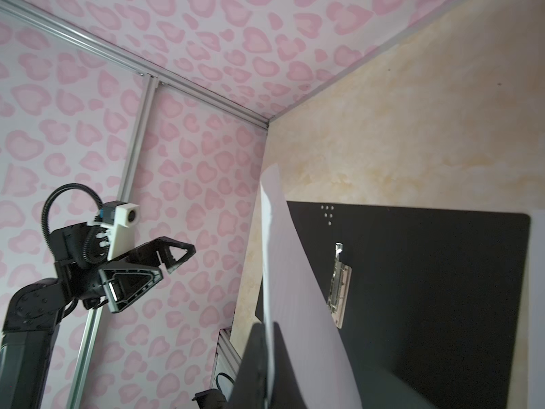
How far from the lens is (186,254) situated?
412 mm

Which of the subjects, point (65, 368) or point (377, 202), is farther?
point (65, 368)

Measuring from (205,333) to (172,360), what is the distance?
12.1cm

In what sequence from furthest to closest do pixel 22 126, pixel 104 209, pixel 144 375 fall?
pixel 144 375, pixel 22 126, pixel 104 209

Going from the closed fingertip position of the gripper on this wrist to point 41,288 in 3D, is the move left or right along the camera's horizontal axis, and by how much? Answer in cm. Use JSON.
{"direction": "left", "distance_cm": 35.3}

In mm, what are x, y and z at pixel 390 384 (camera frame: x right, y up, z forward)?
(157, -225, 311)

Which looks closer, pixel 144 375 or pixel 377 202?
pixel 377 202

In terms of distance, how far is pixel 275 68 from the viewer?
598 millimetres

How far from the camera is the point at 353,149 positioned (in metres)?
0.454

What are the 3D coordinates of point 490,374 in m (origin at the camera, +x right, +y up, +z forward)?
(0.218, -0.160, 0.237)

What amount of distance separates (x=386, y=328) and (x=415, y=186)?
0.195 meters

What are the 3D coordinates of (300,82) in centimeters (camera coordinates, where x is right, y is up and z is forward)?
(7.7, 31.1, 62.8)

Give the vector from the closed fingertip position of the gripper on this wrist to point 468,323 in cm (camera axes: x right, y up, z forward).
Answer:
(22.0, -7.1, 16.5)

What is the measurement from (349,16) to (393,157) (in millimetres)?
264

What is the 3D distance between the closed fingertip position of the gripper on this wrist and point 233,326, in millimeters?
718

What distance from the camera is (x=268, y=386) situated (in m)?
0.065

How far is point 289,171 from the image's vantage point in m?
0.636

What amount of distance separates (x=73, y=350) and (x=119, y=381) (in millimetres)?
159

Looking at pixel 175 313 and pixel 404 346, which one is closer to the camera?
pixel 404 346

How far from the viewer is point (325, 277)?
0.447 metres

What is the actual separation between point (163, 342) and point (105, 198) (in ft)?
1.501

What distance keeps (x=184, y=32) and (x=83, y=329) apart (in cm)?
77.3

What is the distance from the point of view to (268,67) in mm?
599

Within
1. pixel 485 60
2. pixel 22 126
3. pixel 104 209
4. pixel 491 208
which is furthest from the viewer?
pixel 22 126

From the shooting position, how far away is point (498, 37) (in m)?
0.293

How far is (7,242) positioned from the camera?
0.544 m

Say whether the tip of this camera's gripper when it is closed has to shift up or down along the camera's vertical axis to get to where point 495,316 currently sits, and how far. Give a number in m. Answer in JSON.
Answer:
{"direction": "down", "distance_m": 0.057}
